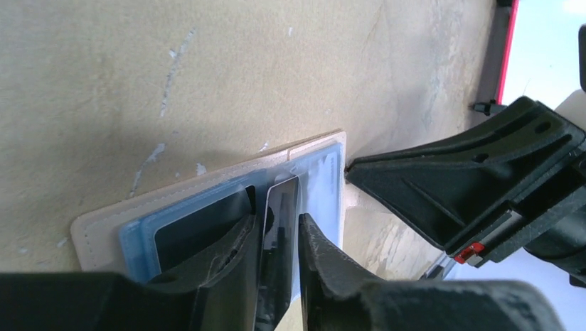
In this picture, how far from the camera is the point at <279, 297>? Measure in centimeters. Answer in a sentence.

In this image, the depth of the point at <279, 297> is roughly 17.4 centimeters.

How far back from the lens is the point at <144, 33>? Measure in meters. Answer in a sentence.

From where the picture was taken, the point at <144, 33> is about 0.102 meters away.

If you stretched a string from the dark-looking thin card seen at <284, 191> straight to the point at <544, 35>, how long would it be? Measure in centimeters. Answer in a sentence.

A string stretched from the dark-looking thin card seen at <284, 191> to the point at <544, 35> would measure 47.1 centimeters.

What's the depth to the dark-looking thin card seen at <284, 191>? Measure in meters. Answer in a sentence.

In camera coordinates, the dark-looking thin card seen at <284, 191> has a depth of 0.167 meters.

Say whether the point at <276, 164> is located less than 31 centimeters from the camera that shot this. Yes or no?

Yes

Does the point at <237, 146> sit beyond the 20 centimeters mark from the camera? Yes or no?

No

